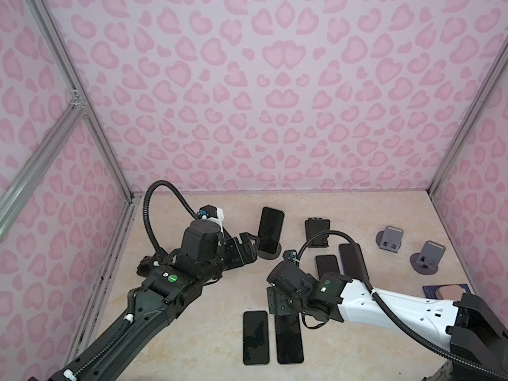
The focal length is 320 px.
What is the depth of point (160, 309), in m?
0.497
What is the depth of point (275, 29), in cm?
84.2
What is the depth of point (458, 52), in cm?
88.0
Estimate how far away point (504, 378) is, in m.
0.397
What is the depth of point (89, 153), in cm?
101.8
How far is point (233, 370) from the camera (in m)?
0.825
